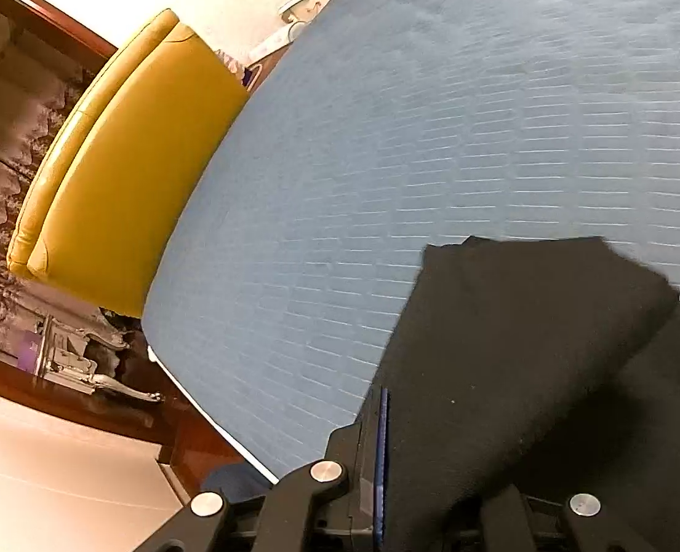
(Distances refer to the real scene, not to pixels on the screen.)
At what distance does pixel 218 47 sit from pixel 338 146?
1585 mm

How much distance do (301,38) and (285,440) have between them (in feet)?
4.076

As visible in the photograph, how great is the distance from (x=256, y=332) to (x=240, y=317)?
0.194ft

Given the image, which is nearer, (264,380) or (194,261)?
(264,380)

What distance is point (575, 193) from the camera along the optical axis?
0.280 meters

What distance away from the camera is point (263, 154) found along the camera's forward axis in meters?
0.768

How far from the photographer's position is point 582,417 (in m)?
0.195

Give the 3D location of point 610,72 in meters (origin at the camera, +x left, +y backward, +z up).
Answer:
(-0.287, -0.297, 0.237)

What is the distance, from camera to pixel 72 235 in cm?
78.3

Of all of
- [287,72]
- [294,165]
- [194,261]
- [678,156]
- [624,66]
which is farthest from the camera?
[287,72]

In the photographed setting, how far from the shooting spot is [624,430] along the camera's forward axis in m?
0.171

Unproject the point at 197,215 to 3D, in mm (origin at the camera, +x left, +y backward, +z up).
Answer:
(360, -898, 154)

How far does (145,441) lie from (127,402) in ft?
1.071

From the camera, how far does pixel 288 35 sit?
1.449m

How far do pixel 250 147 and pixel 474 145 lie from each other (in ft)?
2.005

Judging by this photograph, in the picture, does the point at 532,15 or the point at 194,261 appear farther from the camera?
the point at 194,261

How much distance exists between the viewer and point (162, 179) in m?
0.965

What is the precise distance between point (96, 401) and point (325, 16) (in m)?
2.015

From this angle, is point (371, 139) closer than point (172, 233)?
Yes

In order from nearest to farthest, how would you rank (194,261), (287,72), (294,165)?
(294,165)
(194,261)
(287,72)

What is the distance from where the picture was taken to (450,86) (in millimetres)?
461

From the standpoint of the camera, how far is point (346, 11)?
0.969 m

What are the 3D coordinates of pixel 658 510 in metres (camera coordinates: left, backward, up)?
(-0.183, -0.130, -0.138)
